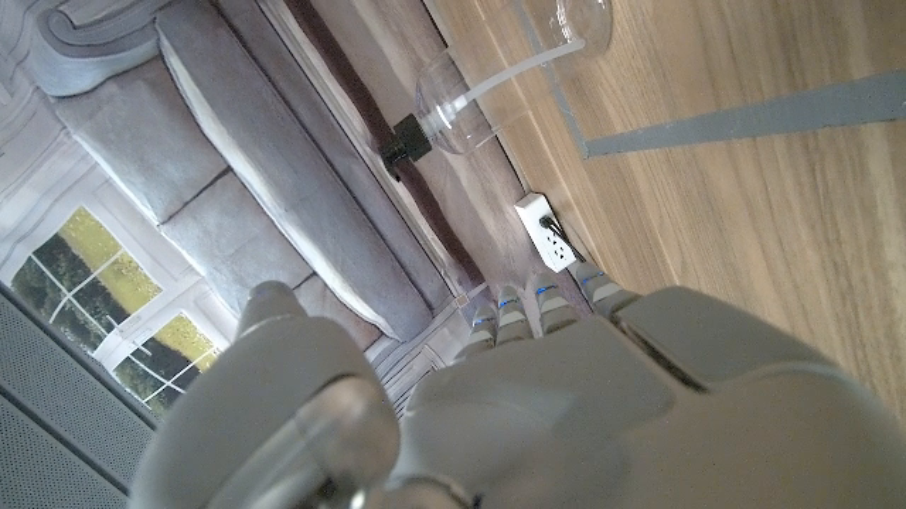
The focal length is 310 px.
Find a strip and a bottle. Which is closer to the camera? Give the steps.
Strip: pixel (547, 235), depth ≈ 59.8 cm
Bottle: pixel (474, 103), depth ≈ 23.8 cm
Depths: 23.8 < 59.8
Answer: bottle
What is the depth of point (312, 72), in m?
0.488
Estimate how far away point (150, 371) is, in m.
0.545
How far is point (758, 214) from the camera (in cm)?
20.4
